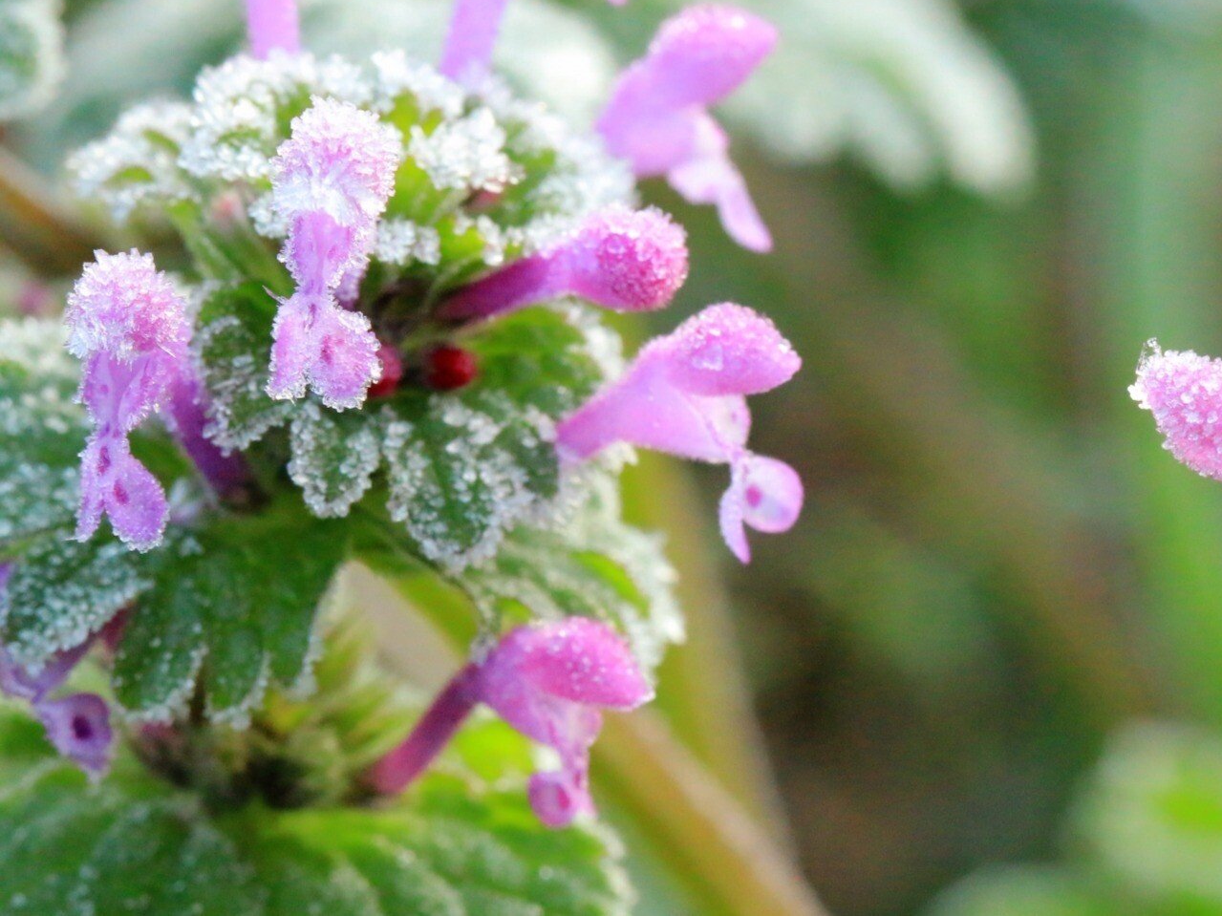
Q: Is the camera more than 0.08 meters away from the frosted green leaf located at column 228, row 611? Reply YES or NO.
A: YES
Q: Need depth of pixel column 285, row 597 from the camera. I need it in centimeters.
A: 11.9 centimeters
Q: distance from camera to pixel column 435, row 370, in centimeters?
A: 11.8 centimeters
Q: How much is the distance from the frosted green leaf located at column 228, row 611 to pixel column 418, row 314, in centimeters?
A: 1.4 centimeters
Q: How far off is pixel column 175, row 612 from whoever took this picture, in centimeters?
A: 11.8 centimeters
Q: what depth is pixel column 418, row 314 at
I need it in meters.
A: 0.119 meters
